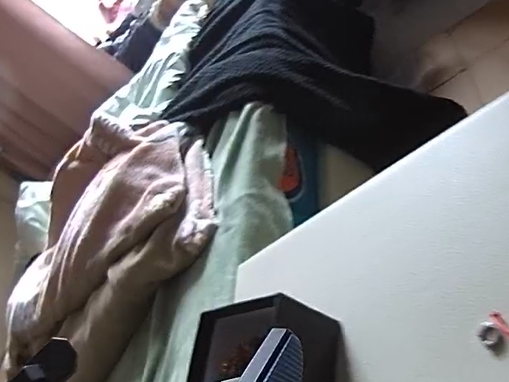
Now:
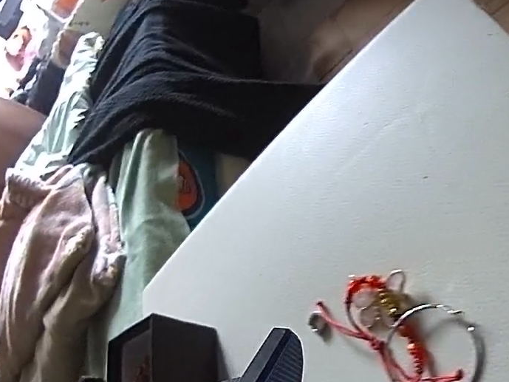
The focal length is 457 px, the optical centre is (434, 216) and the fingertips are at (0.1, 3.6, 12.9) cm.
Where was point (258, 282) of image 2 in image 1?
[409, 281]
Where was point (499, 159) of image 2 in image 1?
out of view
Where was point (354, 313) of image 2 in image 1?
out of view
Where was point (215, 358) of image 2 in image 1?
[335, 353]
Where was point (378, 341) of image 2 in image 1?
out of view
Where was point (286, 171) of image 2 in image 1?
[455, 170]
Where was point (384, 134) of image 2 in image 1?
out of view
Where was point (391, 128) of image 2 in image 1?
out of view
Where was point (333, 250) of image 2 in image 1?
out of view
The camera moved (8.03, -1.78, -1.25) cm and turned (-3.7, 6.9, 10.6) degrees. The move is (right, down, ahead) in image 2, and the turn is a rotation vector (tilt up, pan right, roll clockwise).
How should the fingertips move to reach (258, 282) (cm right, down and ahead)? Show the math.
In image 1: (409, 281)
Lens distortion: too large to triangulate
Estimated depth ≈ 30.9 cm
Right of the camera ≈ -12.7 cm
Down from the camera ≈ 4.7 cm
From the fingertips = (right, down, depth) - fingertips = (-12.7, 4.7, 30.9) - (0.1, 3.6, 12.9) = (-12.8, 1.1, 18.0) cm
Between the fingers? no
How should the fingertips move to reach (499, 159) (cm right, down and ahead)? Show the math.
In image 1: out of view, so can't triangulate
Estimated depth ≈ 22.7 cm
Right of the camera = (x - centre x) * depth / focal length = (499 - 434) * 22.7 / 457 = 3.2 cm
Down from the camera = (y - centre y) * depth / focal length = (159 - 216) * 22.7 / 457 = -2.8 cm
From the fingertips = (right, down, depth) - fingertips = (3.2, -2.8, 22.7) - (0.1, 3.6, 12.9) = (3.1, -6.4, 9.8) cm
Between the fingers? no
